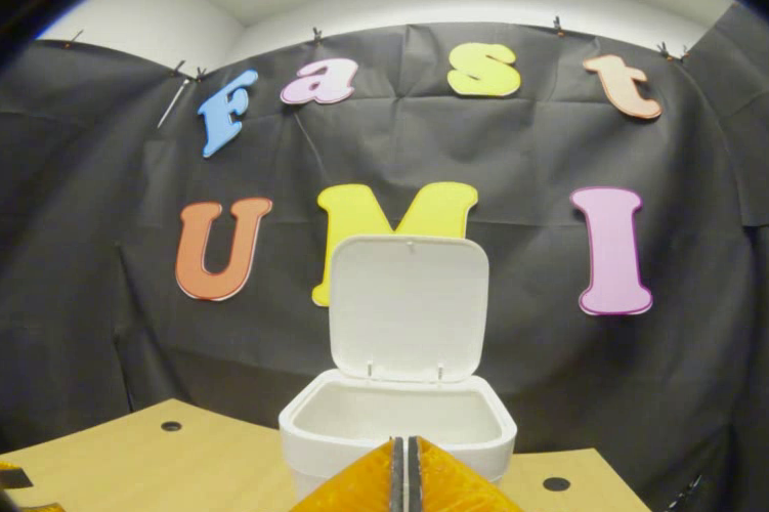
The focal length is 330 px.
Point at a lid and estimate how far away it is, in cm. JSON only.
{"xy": [408, 290], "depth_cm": 38.0}
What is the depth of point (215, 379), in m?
0.70
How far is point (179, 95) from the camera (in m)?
0.72
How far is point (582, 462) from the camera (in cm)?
54.2
